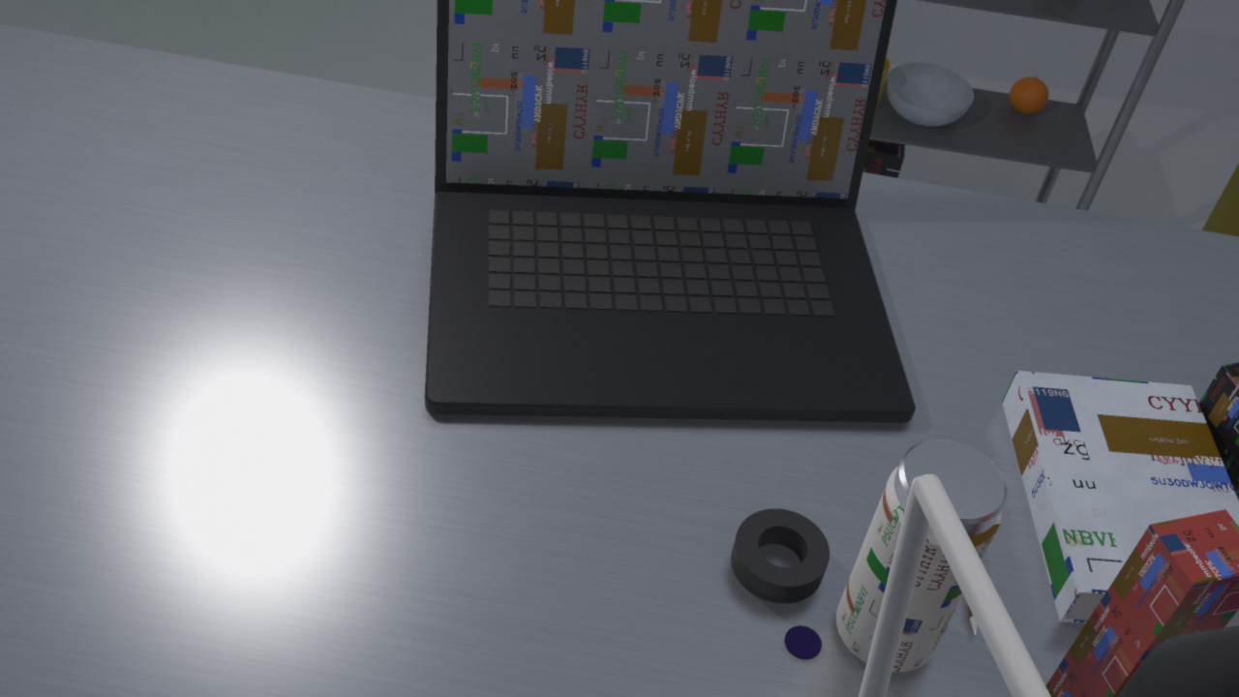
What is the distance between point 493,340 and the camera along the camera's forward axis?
3.069ft

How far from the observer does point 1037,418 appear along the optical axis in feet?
2.976

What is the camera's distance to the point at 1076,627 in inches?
32.51

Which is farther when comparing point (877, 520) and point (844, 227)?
point (844, 227)

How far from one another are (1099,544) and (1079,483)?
50mm

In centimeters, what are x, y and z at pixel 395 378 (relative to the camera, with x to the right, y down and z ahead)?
(-15.8, 2.2, 91.5)

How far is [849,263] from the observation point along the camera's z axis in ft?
3.406

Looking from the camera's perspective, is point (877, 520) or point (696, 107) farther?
point (696, 107)

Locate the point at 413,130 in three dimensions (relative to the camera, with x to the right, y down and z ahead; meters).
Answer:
(-0.178, -0.189, 1.122)

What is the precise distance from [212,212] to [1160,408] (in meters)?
0.728

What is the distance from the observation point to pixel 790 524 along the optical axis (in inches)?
32.92

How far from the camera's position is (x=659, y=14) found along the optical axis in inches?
38.83

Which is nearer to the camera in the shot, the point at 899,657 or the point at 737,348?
the point at 899,657

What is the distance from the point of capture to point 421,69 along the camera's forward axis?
262.5 cm

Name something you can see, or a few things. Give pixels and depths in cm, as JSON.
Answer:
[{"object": "book", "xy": [1108, 473], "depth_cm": 87.7}, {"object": "laptop", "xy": [658, 211], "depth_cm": 106.0}]

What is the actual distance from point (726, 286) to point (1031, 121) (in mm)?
1429

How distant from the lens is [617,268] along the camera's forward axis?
39.49 inches

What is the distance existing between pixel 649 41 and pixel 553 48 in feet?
0.245
